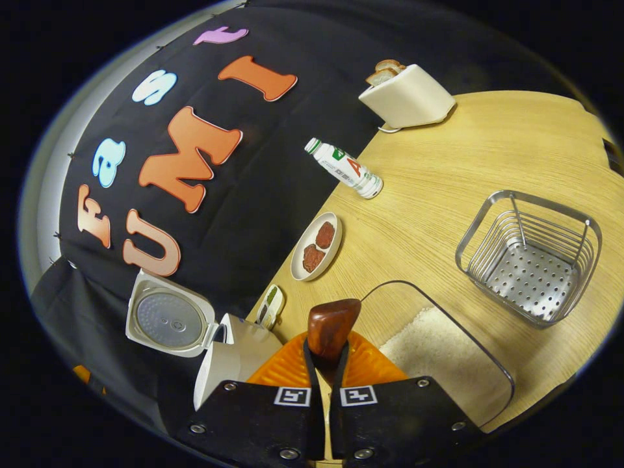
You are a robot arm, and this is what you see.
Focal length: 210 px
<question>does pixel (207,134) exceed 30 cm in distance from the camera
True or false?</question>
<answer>True</answer>
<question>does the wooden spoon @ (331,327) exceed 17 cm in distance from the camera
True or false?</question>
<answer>False</answer>
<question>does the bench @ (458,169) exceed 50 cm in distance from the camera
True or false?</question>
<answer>False</answer>
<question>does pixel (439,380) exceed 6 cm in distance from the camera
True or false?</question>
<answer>True</answer>
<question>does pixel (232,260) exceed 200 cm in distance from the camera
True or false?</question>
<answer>False</answer>
